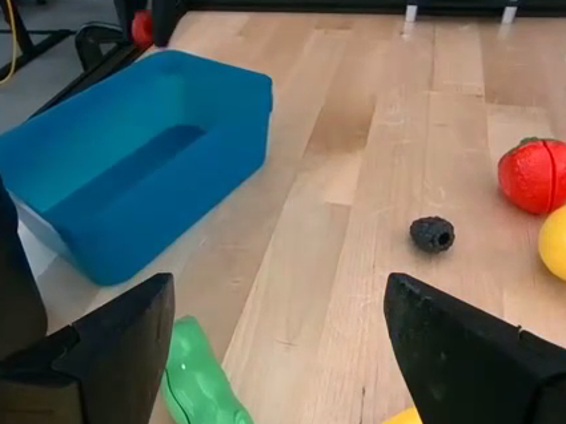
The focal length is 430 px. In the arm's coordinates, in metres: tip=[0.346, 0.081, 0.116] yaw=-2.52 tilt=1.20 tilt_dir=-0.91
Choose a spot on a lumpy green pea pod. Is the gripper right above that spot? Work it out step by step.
Lumpy green pea pod: pixel (211, 416)
Where the gripper would land: below the picture
Offset right in the picture ≈ -0.033 m
Offset up in the picture ≈ 0.012 m
Picture right, in the arm's axes = (cos(yaw), sin(yaw)) = (cos(-2.52), sin(-2.52)) = (-0.813, -0.582)
Picture up, in the arm's axes = (-sin(yaw), cos(yaw)) = (0.582, -0.813)
Move = offset right * picture right + offset up * picture up = -0.033 * (-0.813, -0.582) + 0.012 * (0.582, -0.813) = (0.034, 0.009) m
Target = tip + move = (0.346, 0.081) + (0.034, 0.009) = (0.380, 0.090) m
Length of the move = sqrt(0.034^2 + 0.009^2) = 0.035 m
Lined up (within 0.02 m)? 0.035 >= 0.02, so no
